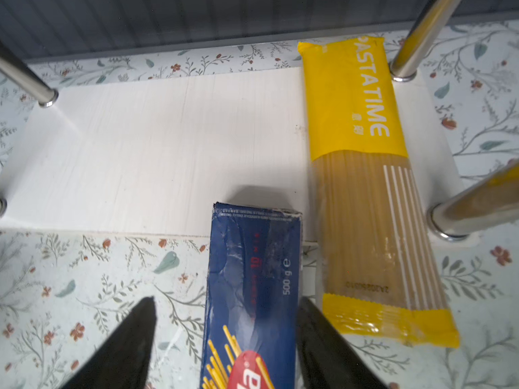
**You're trying to reach the yellow PASTATIME bag located at (383, 290). Move left or right? Tell me briefly.**
Looks like right.

**if the hand moves 2 cm straight ahead, does it still fall short of the yellow PASTATIME bag located at (383, 290)
True or false?**
true

